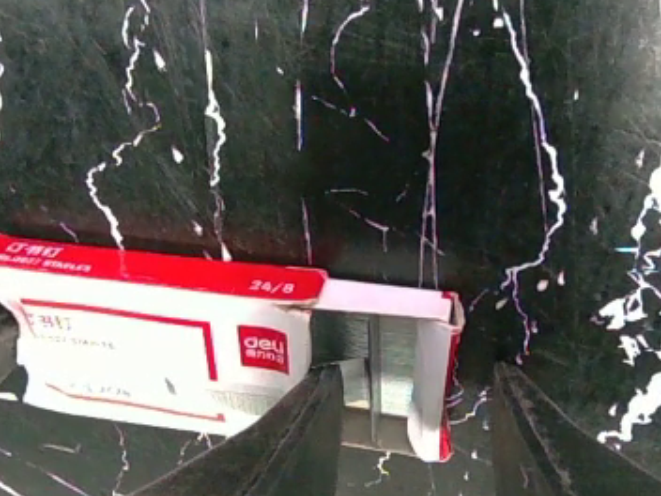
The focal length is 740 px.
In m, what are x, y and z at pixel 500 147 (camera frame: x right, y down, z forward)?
(0.028, -0.016, 0.118)

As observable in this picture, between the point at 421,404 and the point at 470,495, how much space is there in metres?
0.038

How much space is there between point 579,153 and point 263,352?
68 millimetres

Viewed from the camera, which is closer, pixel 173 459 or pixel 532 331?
pixel 532 331

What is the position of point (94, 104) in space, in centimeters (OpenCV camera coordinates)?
(-4.0, -2.5, 13.4)

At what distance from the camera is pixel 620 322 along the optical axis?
13.1 cm

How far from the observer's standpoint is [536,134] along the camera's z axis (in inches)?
4.54

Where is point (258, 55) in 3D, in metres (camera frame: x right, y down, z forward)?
(-0.011, -0.030, 0.121)

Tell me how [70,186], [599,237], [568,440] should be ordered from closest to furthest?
[568,440], [599,237], [70,186]

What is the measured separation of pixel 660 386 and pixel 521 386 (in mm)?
32

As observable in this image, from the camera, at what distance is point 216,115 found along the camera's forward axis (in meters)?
0.129

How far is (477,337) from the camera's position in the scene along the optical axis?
14.2 cm

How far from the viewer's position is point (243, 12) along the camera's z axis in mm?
117

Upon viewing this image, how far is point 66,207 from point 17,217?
12 mm

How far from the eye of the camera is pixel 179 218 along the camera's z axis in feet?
0.471

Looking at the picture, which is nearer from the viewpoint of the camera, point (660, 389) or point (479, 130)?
point (479, 130)

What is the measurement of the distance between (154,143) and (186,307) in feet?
0.099

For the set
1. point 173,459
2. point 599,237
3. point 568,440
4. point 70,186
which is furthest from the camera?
point 173,459

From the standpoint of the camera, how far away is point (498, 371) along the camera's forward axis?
0.139m

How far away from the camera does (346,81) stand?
0.391 feet

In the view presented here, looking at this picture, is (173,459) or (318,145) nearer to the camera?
(318,145)

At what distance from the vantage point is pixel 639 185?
0.115 metres

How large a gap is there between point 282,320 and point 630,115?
7.0cm
